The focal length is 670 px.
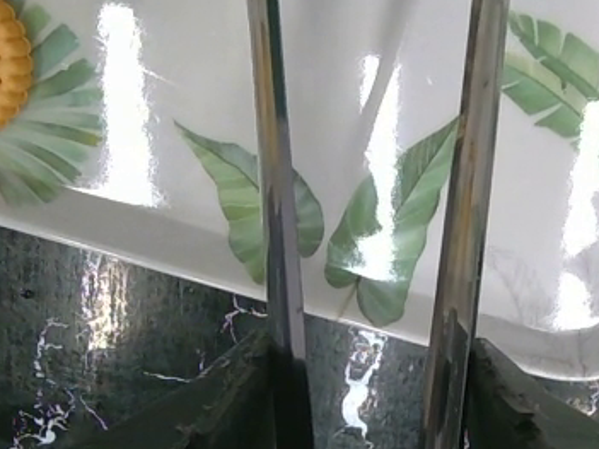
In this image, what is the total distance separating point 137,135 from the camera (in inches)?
8.07

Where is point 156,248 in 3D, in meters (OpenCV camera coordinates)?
(-0.042, 0.007, 0.204)

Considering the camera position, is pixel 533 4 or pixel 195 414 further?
pixel 533 4

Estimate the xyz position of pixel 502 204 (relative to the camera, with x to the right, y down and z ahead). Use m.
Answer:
(0.068, -0.007, 0.216)

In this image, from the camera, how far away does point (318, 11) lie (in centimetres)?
19.8

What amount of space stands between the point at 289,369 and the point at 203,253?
84mm

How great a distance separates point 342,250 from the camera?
0.22 m

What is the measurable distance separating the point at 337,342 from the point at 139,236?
75mm

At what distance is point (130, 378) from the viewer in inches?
9.08

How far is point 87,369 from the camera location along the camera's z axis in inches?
9.03

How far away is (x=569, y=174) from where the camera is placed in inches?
8.44

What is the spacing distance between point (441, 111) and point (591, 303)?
89 millimetres

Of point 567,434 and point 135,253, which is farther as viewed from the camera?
point 135,253

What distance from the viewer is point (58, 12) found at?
19.5 centimetres

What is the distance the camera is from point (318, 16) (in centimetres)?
19.8

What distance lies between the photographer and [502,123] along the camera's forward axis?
8.22 inches

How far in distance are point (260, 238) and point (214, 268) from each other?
19 mm

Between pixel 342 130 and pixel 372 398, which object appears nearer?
pixel 342 130

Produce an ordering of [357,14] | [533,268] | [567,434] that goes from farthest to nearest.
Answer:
[533,268]
[357,14]
[567,434]

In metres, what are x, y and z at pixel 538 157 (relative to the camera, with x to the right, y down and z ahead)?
(0.079, -0.022, 0.212)

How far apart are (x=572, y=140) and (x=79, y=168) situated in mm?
155

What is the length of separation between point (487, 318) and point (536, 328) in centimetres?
2.0

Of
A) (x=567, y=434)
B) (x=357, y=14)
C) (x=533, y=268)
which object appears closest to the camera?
(x=567, y=434)
